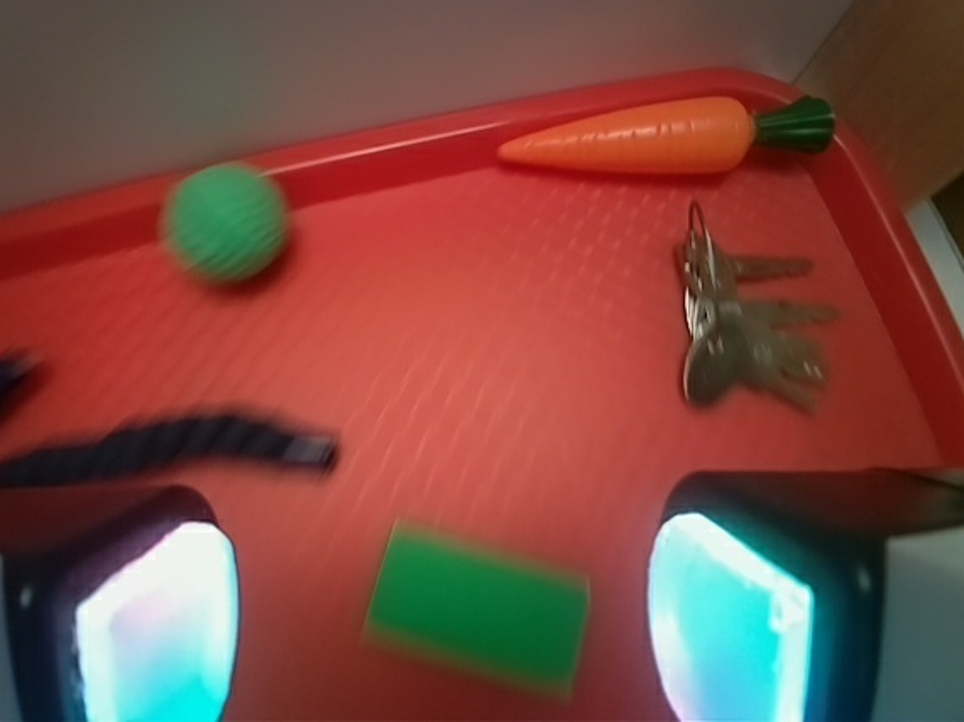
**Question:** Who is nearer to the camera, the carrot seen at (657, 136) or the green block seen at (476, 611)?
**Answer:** green block

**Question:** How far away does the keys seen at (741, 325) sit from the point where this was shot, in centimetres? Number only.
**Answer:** 19.4

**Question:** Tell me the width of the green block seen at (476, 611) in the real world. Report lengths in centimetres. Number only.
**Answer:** 3.7

